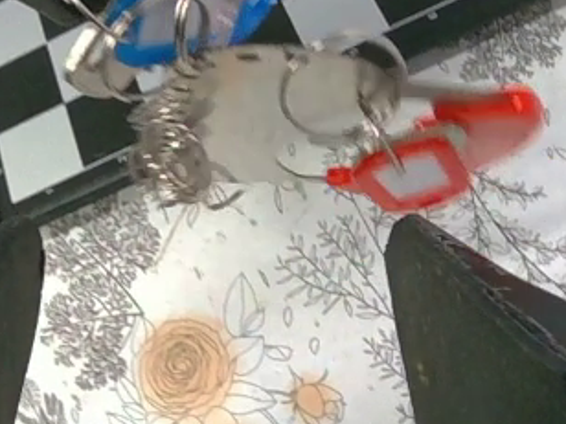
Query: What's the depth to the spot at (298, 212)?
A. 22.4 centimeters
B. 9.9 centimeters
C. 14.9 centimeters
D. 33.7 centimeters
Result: D
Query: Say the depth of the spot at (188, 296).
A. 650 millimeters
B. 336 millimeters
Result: B
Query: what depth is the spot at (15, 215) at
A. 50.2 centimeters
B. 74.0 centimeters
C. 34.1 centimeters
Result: C
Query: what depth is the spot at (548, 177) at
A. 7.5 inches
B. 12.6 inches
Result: B
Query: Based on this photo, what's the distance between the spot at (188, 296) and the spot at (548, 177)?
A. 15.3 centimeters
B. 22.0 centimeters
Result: A
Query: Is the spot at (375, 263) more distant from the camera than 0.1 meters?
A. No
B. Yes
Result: B
